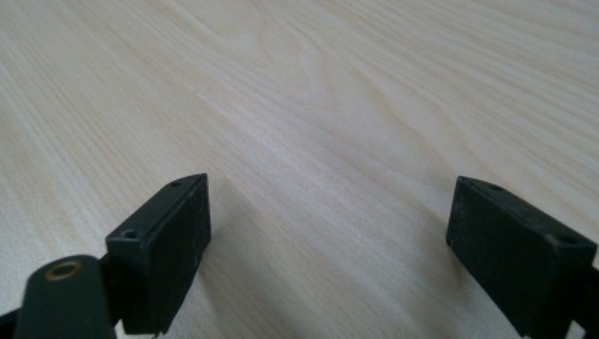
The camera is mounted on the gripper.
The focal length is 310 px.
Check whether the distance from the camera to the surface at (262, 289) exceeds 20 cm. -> no
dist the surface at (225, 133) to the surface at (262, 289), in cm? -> They're about 6.1 cm apart.
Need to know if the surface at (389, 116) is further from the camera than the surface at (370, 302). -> yes
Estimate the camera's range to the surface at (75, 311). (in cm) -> 4.7 cm or so.
